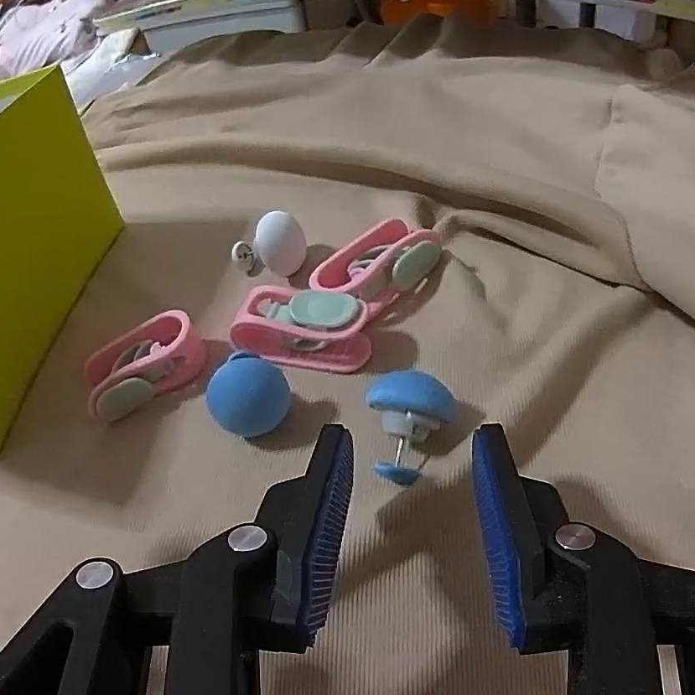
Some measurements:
How broad is the round blue knob @ x=247, y=396? Answer in cm. Round it. Number only.
3
Which one is deeper in the image, the beige cloth or the blue mushroom knob @ x=411, y=396?
beige cloth
What's nearer the camera in this picture, the white knob @ x=281, y=241 or the round blue knob @ x=247, y=396?
round blue knob
